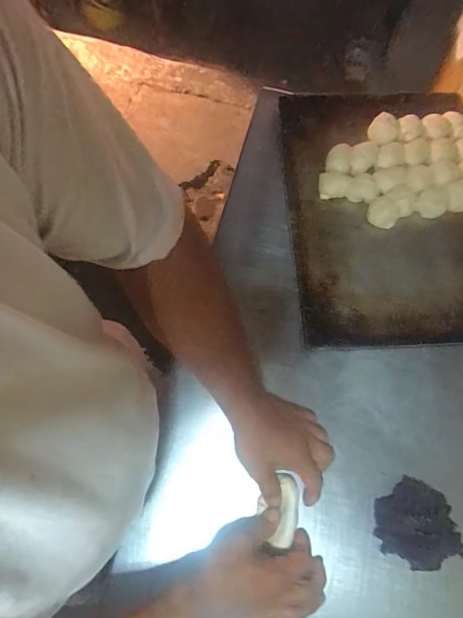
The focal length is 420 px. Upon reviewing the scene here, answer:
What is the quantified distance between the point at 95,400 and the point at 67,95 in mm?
186

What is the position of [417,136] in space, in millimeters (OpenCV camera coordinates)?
(305, -282, 677)

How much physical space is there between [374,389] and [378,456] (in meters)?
0.090

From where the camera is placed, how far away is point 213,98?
5.902ft

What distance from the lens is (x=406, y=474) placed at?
53.4 cm

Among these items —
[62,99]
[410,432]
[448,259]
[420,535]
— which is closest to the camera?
[62,99]

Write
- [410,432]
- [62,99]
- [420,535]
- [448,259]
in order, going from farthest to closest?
[448,259], [410,432], [420,535], [62,99]

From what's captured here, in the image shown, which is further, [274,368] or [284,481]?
[274,368]

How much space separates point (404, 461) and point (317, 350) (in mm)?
186

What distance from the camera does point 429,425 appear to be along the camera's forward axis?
22.05 inches

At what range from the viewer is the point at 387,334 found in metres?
0.587

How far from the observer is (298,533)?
1.588ft

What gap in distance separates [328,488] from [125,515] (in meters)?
0.272

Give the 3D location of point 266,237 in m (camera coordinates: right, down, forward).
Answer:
(0.054, -0.109, 0.641)

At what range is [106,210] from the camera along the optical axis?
267 mm

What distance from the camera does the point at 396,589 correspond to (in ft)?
1.580

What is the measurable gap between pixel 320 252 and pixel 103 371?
17.00 inches

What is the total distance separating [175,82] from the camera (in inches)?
71.11

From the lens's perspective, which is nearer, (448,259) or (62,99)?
(62,99)

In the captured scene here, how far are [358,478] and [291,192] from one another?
1.417 ft

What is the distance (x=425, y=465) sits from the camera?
1.779ft

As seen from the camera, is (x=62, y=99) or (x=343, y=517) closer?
(x=62, y=99)

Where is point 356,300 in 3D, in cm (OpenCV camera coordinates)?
(18.6, -1.2, 60.9)
